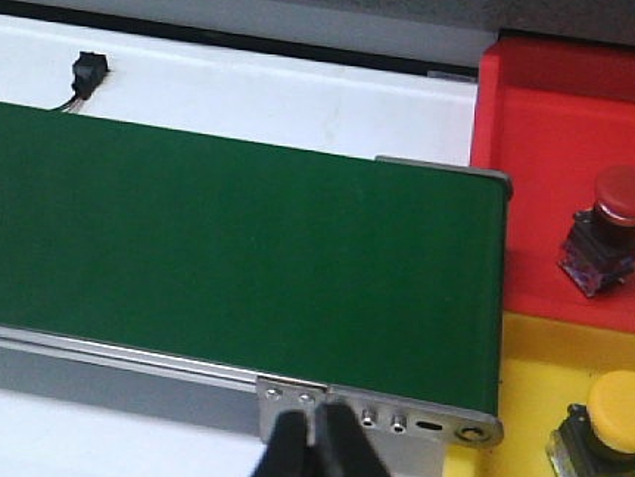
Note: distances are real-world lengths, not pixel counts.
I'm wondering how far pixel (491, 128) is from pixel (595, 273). 12.3 centimeters
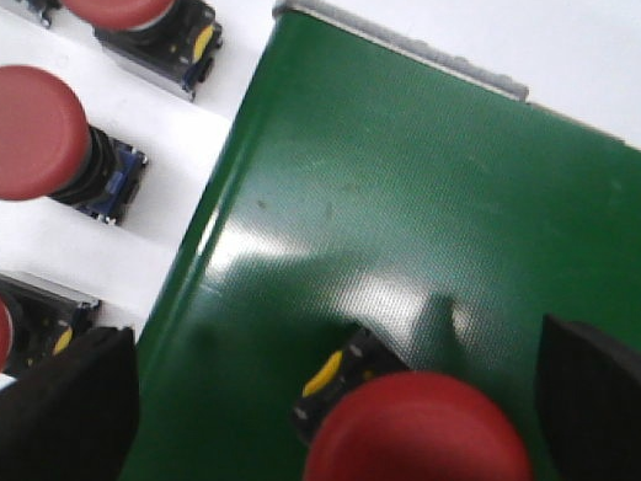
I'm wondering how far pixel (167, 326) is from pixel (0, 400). 9.5 centimeters
